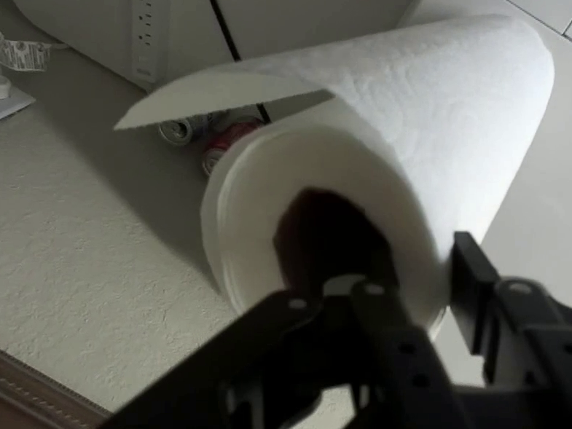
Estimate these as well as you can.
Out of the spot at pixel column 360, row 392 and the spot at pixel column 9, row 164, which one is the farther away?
The spot at pixel column 9, row 164.
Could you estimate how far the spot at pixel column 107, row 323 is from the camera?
Roughly 21.5 inches.
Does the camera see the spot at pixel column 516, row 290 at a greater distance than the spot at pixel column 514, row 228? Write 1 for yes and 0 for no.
0
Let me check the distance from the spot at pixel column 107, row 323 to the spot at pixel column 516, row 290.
Roughly 19.3 inches.
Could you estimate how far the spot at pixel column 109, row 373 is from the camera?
Roughly 20.1 inches.
